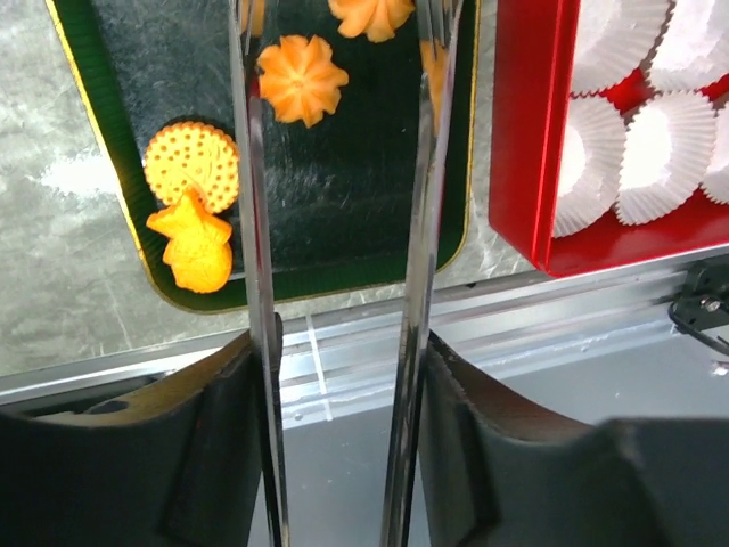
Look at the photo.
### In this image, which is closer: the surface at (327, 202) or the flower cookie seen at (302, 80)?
flower cookie seen at (302, 80)

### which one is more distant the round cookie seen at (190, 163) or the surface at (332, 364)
surface at (332, 364)

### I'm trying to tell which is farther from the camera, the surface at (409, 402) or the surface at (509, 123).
surface at (509, 123)

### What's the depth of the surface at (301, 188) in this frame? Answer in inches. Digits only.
9.9

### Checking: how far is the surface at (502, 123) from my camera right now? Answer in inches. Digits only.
9.8

